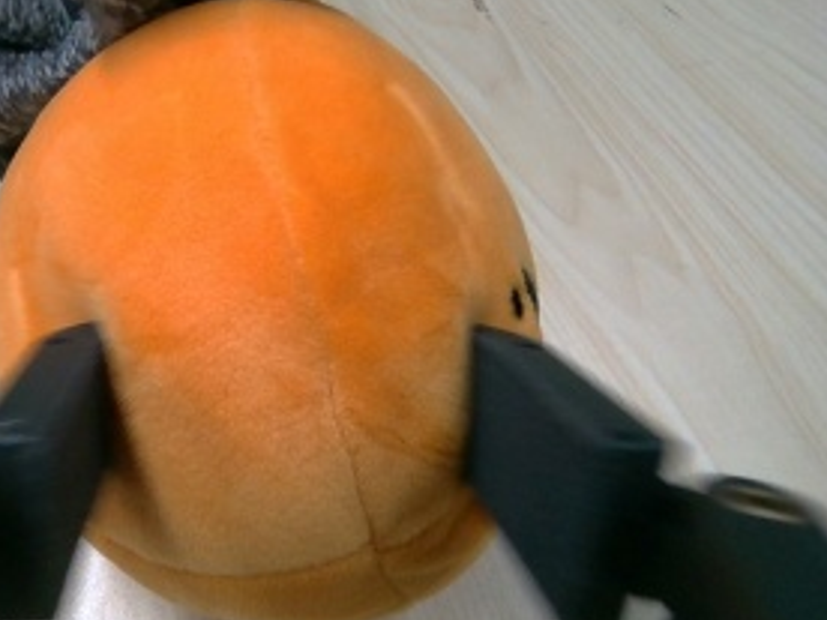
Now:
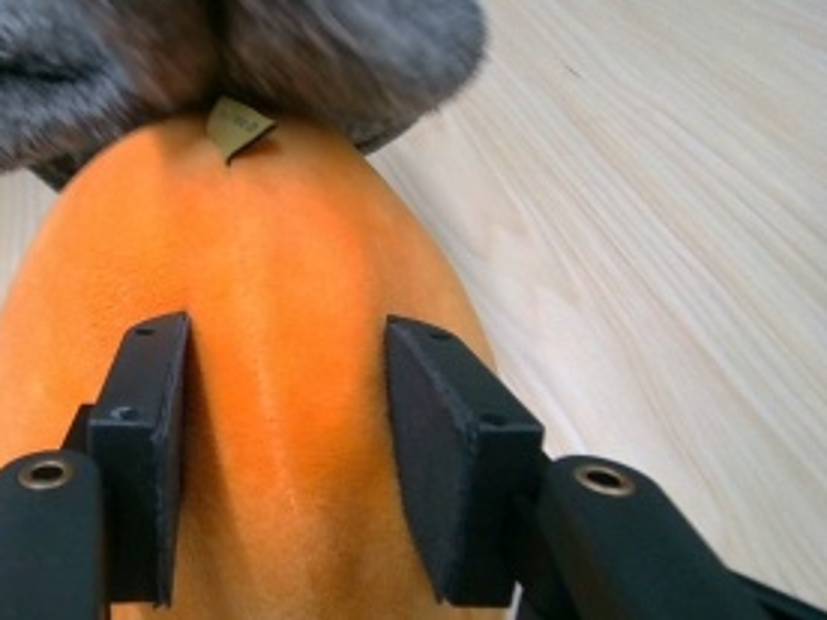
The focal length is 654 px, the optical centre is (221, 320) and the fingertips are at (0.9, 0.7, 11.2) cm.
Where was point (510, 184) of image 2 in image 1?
[601, 139]
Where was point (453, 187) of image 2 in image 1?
[534, 143]
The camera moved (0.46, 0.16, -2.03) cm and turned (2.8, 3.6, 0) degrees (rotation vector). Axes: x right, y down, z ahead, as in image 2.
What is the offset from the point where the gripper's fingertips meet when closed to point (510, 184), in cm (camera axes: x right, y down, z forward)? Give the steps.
Same point in image 1: (601, 139)
Lens distortion: small
With the camera's turn undone = (601, 139) rotated by (-2.8, -3.6, 0) degrees = (544, 178)
Disparity in x = 544 − 510 = 34 px
Pixels from centre = 544 − 221 = 323 px
Depth = (focal length × move right − pixels from centre × move ahead) ÷ disparity = (654 × 0.46 − 323 × (-2.03)) ÷ 34 = (300.84 − (-655.69)) ÷ 34 = 956.53 ÷ 34 = 28.1 cm
Right of the camera = (x − centre x) × depth ÷ focal length = (510 − 221) × 28.1 ÷ 654 = 12.4 cm
Down from the camera = (y − centre y) × depth ÷ focal length = (184 − 320) × 28.1 ÷ 654 = -5.8 cm
From the fingertips = (right, down, depth) − fingertips = (12.4, -5.8, 28.1) − (0.9, 0.7, 11.2) = (11.5, -6.5, 16.9) cm
If I closed now, would that point be between the fingertips? no
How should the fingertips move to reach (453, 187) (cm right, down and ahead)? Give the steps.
Same point in image 1: (534, 143)
Lens distortion: small
With the camera's turn undone = (534, 143) rotated by (-2.8, -3.6, 0) degrees = (482, 181)
Disparity in x = 482 − 453 = 29 px
Pixels from centre = 482 − 221 = 261 px
Depth = (focal length × move right − pixels from centre × move ahead) ÷ disparity = (654 × 0.46 − 261 × (-2.03)) ÷ 29 = (300.84 − (-529.83)) ÷ 29 = 830.67 ÷ 29 = 28.6 cm
Right of the camera = (x − centre x) × depth ÷ focal length = (453 − 221) × 28.6 ÷ 654 = 10.1 cm
Down from the camera = (y − centre y) × depth ÷ focal length = (187 − 320) × 28.6 ÷ 654 = -5.8 cm
From the fingertips = (right, down, depth) − fingertips = (10.1, -5.8, 28.6) − (0.9, 0.7, 11.2) = (9.2, -6.5, 17.4) cm
If I closed now, would that point be between the fingertips? no
